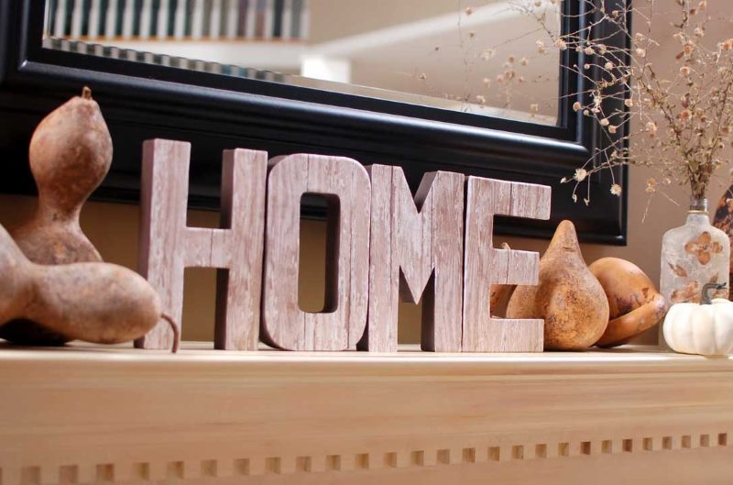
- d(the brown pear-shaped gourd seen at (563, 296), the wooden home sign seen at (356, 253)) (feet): 1
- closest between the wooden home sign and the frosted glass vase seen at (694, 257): wooden home sign
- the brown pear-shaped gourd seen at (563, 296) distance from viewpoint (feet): 5
